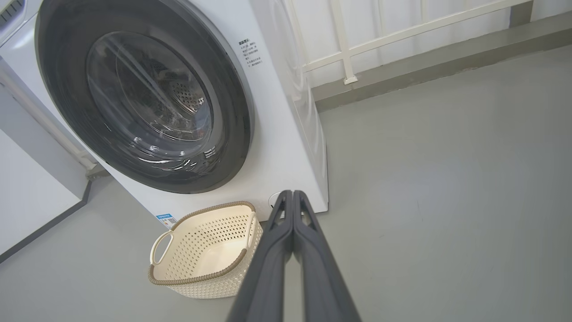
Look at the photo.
pixel of the kerb:
(424, 67)
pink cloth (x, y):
Not in frame
depth at point (481, 116):
28 inches
